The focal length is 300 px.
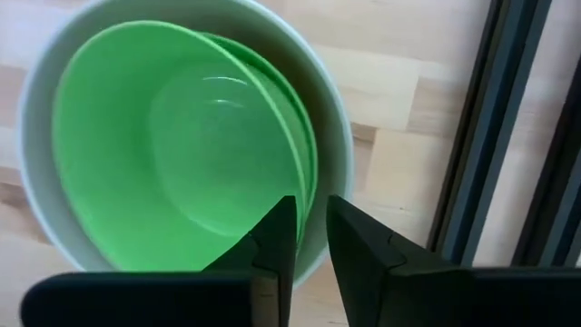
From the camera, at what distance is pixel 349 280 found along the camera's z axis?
0.083 metres

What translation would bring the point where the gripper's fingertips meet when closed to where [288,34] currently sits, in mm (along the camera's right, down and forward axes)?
(-11, -70, 10)

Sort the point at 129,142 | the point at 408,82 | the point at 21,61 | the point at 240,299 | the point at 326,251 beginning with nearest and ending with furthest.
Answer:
the point at 240,299
the point at 326,251
the point at 129,142
the point at 408,82
the point at 21,61

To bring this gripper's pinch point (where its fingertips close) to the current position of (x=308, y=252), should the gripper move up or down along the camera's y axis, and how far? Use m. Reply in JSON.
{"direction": "down", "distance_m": 0.022}

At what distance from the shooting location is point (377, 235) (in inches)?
2.91

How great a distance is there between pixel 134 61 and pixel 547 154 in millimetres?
236

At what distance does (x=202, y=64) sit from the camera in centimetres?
14.5

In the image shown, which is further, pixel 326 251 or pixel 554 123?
pixel 554 123

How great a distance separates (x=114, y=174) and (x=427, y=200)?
186 millimetres

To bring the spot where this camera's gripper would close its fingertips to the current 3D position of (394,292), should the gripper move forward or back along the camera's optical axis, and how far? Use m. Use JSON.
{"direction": "back", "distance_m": 0.051}

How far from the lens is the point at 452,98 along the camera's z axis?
0.591 feet

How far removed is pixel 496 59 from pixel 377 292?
0.155 meters

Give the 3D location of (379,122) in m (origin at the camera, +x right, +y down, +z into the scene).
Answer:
(0.057, -0.025, 0.188)

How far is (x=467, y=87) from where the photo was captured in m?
0.178

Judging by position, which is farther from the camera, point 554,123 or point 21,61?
point 21,61

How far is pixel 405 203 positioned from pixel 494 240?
62 mm

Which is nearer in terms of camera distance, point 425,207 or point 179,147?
point 179,147

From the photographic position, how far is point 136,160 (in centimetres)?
16.0

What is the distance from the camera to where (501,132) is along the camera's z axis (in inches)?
6.39

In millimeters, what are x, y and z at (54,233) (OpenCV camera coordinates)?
(-113, 34, 140)

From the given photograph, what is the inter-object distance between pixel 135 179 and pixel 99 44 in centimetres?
7.0

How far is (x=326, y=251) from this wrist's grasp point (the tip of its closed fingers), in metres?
0.027

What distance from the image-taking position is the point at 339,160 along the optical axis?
132 millimetres

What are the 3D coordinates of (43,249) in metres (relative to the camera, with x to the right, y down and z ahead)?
(-0.198, 0.070, 0.235)

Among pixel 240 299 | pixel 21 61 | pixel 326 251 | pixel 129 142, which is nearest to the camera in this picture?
pixel 240 299

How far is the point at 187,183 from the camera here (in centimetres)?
16.8

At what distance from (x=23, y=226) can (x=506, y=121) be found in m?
0.347
